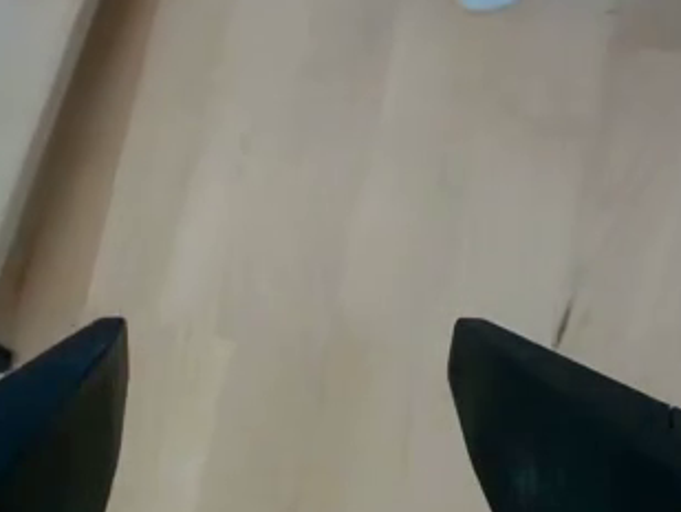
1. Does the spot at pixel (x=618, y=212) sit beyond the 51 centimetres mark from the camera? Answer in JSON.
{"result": false}
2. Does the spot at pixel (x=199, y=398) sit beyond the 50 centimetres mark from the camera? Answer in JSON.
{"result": false}
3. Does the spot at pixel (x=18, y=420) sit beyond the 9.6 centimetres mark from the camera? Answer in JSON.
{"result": false}
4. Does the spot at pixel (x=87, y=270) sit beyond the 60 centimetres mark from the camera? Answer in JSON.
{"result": false}
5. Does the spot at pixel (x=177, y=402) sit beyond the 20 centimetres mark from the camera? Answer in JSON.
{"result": true}
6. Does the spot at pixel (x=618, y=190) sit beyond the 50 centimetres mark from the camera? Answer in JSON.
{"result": false}
